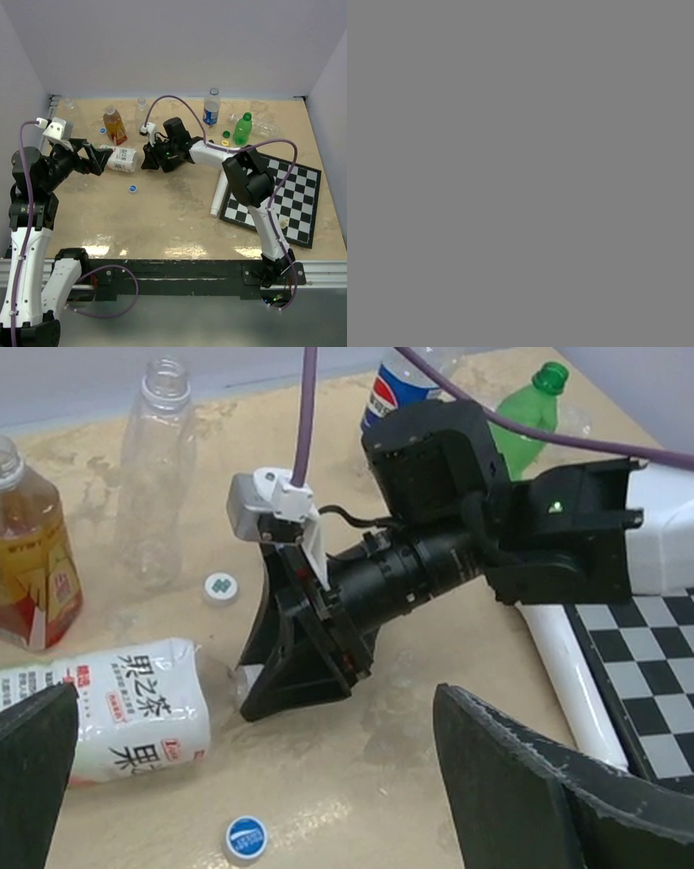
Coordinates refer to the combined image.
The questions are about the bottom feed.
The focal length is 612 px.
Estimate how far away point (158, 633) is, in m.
0.512
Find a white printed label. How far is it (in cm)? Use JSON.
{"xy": [113, 708], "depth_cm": 38.9}
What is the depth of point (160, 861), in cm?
41.2
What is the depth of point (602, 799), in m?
0.079
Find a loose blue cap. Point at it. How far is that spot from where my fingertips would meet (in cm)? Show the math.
Where the fingertips would meet: at (253, 696), depth ≈ 14.8 cm
Loose blue cap: at (244, 838), depth ≈ 41.6 cm
Forward = object depth − fingertip depth = 41.6 − 14.8 = 26.8 cm
Right of the fingertips ≈ -2.1 cm
Down from the fingertips ≈ 14.2 cm
Straight-line distance = √(forward² + right² + down²) = √(26.8² + (-2.1)² + 14.2²) = 30.4 cm
